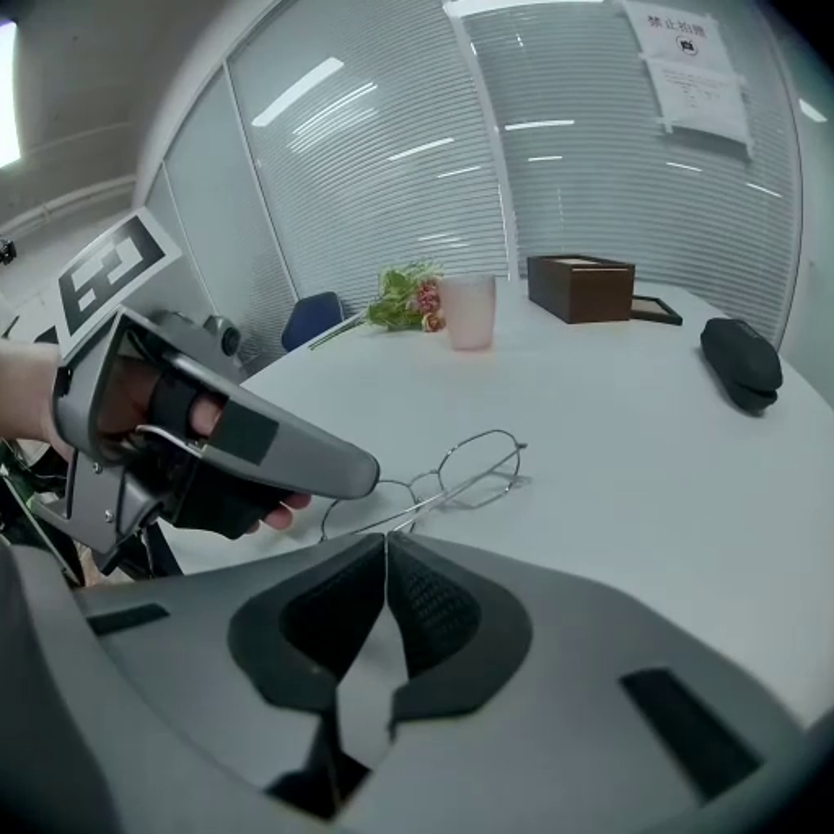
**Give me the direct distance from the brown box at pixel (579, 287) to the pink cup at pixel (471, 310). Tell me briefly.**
approx 20.4 cm

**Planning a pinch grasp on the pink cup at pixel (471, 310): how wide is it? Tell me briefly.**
7.0 cm

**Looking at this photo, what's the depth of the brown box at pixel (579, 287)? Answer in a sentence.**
I'd estimate 30.1 cm.

